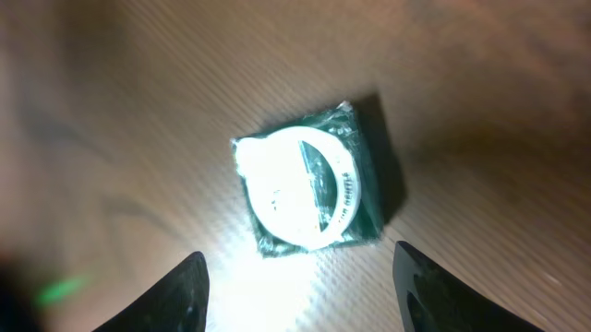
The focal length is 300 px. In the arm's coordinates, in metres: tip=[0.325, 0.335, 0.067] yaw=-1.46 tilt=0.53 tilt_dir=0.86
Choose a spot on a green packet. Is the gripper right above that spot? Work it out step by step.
Green packet: pixel (305, 167)
Going straight down, the gripper lands at: (327, 239)
Gap right in the image ≈ -0.009 m
Gap up in the image ≈ 0.032 m
Image right, in the arm's axes = (cos(yaw), sin(yaw)) = (cos(-1.46), sin(-1.46)) = (0.111, -0.994)
Image up, in the arm's axes = (-sin(yaw), cos(yaw)) = (0.994, 0.111)
Move = gap right * image right + gap up * image up = -0.009 * (0.111, -0.994) + 0.032 * (0.994, 0.111) = (0.031, 0.012) m
New position = tip + move = (0.325, 0.335) + (0.031, 0.012) = (0.356, 0.347) m
Distance to move = sqrt(0.031^2 + 0.012^2) = 0.033 m
Lined up (within 0.02 m)? 0.033 >= 0.02, so no
